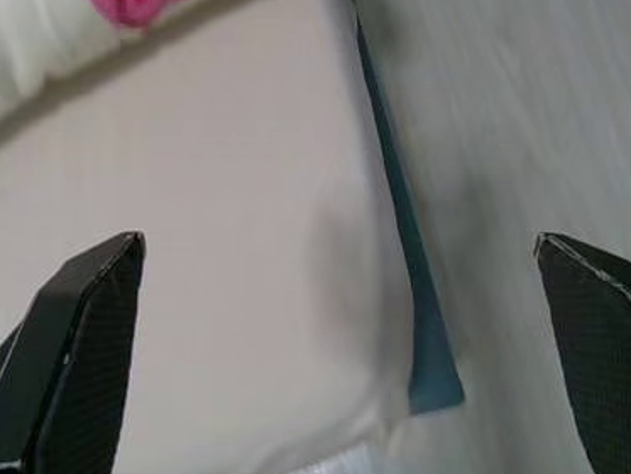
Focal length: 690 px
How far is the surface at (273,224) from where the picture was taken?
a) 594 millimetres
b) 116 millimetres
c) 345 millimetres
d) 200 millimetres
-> c
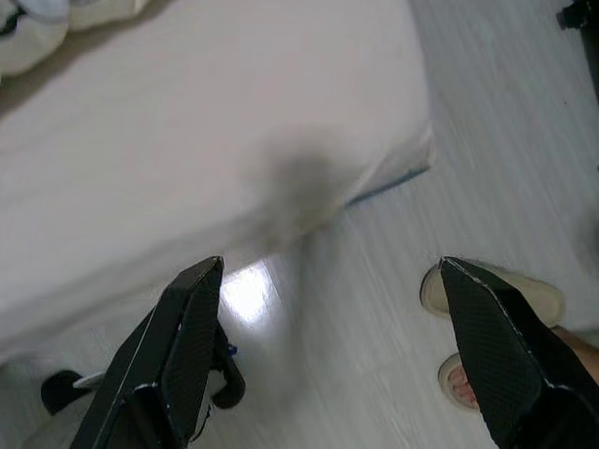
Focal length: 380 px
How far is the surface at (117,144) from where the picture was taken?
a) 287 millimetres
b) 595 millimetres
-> a
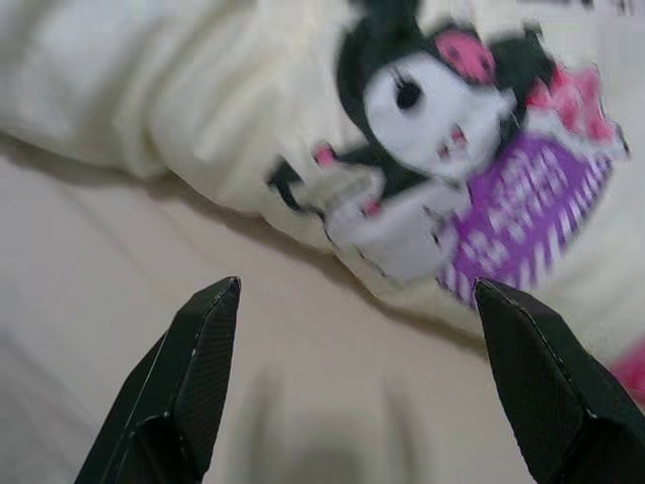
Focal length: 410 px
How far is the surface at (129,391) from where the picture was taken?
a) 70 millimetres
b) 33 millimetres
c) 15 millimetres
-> a
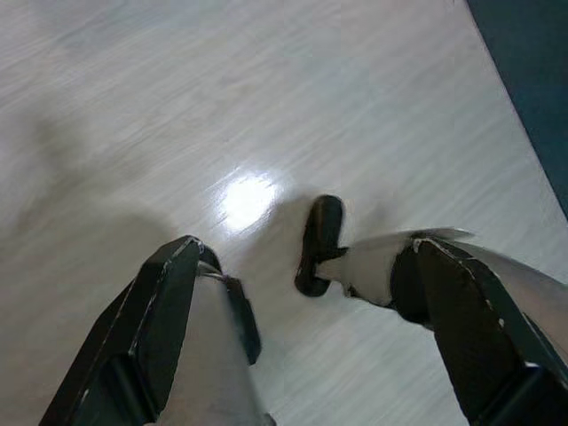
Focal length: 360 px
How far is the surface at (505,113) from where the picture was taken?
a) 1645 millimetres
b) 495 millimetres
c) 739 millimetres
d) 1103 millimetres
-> c
